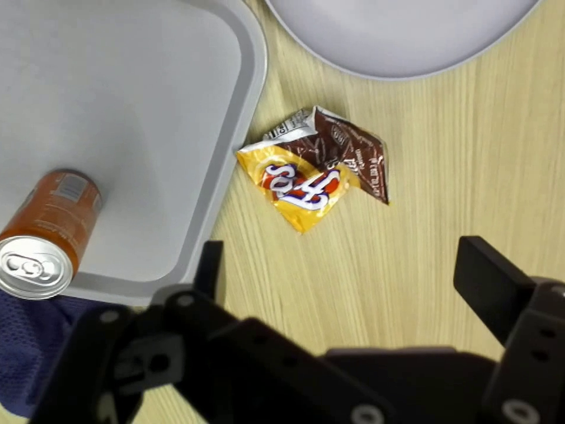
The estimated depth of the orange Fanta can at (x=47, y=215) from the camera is 0.295m.
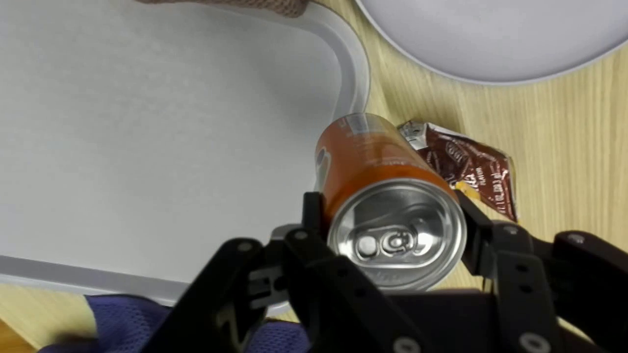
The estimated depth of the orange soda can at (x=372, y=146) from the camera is 0.162m.
